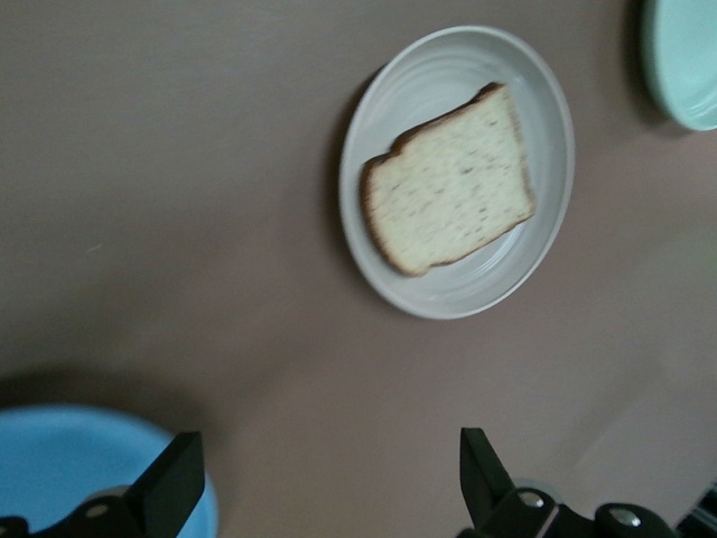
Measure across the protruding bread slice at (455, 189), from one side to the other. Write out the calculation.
Real span ≈ 10.6 cm
Edge pixels: (418, 125), (486, 243)
Span in the image = √((486 − 418)² + (243 − 125)²) = 136 px
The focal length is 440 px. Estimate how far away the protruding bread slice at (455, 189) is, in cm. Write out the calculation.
Distance = focal length × real span / span in the image = 440 × 10.6 / 136 = 34.3 cm
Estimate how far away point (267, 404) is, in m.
0.309
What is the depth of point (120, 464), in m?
0.261
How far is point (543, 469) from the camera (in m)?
0.484
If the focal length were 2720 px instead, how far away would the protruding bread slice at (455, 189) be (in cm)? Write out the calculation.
Distance = focal length × real span / span in the image = 2720 × 10.6 / 136 = 212.0 cm
